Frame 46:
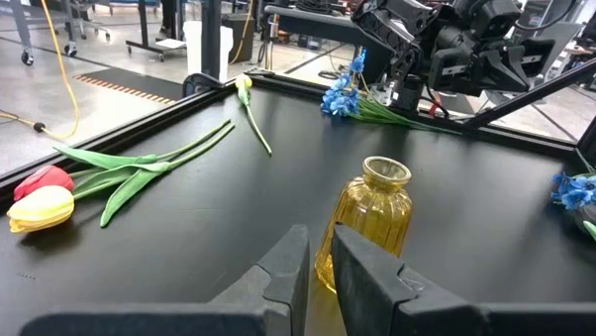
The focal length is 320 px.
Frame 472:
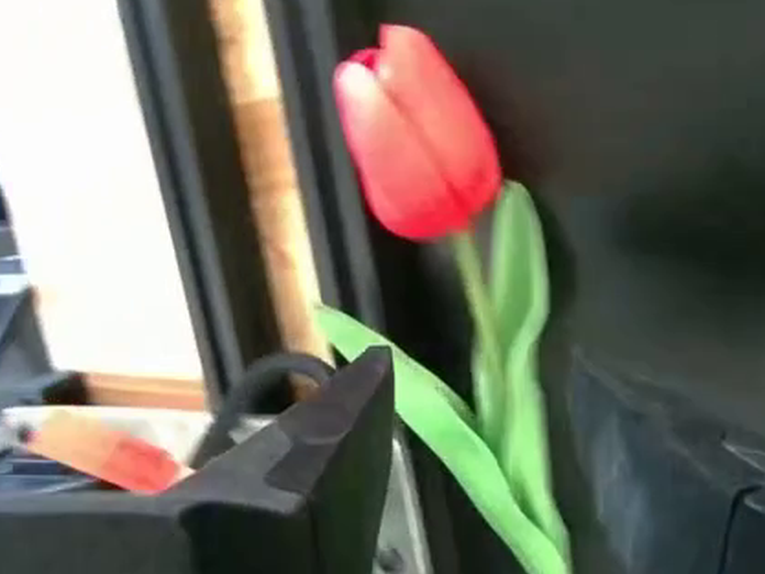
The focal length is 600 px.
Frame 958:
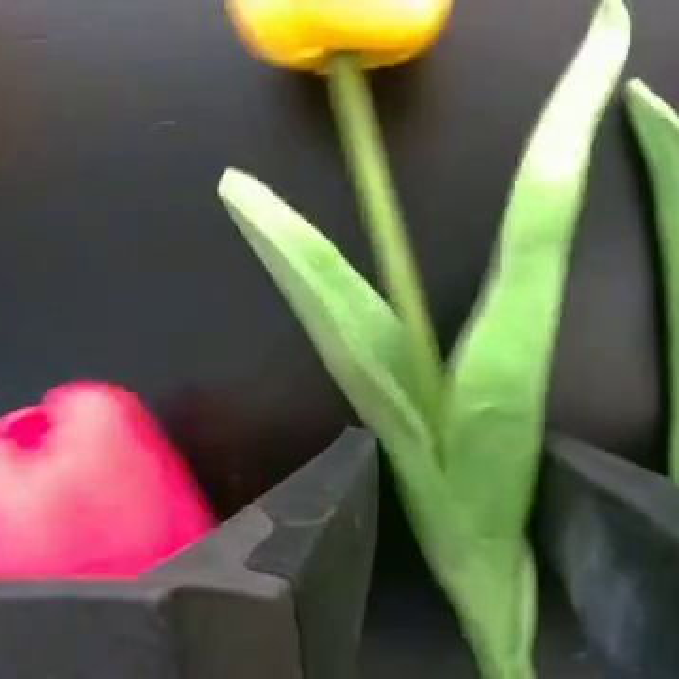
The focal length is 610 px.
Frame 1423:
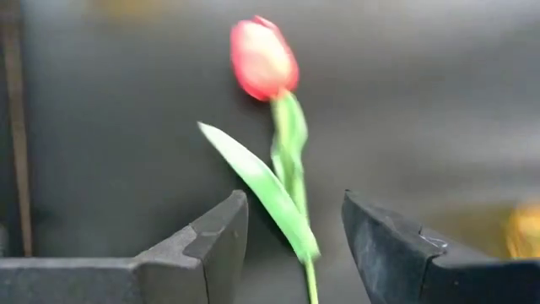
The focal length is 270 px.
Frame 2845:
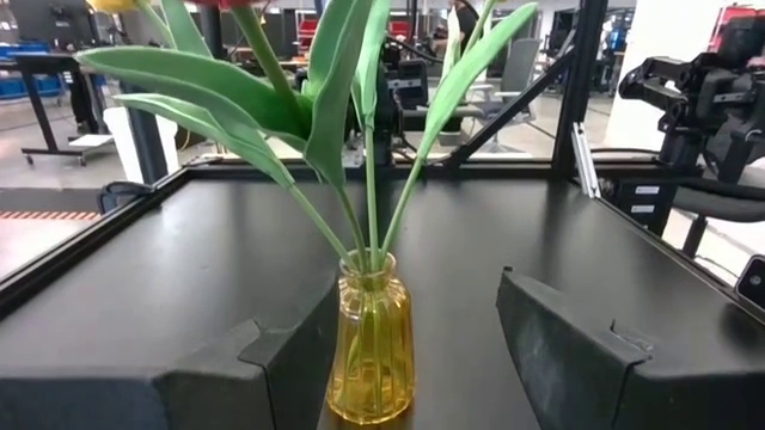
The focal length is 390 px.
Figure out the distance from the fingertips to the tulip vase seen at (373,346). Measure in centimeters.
Around 14.4 cm
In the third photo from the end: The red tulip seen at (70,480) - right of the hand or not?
No
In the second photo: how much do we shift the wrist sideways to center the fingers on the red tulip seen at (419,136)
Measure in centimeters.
1.2 cm left
